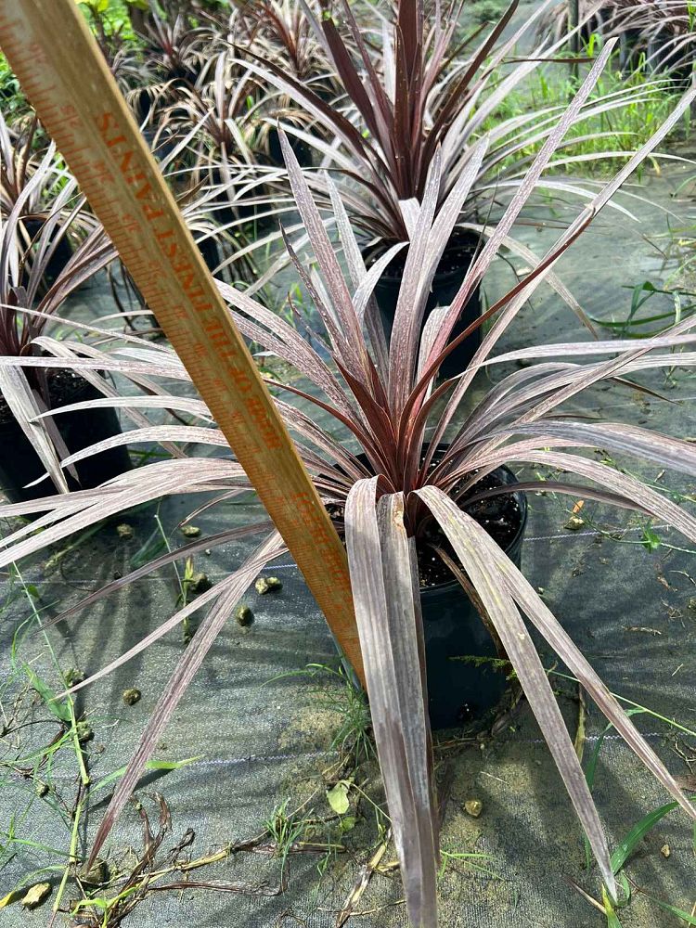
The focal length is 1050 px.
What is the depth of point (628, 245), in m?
1.90
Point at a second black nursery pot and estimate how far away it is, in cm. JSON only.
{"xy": [438, 294], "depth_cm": 153.5}
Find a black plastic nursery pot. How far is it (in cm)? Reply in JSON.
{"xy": [466, 630], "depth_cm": 104.0}
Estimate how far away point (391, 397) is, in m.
1.04
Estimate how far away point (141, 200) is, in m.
0.68
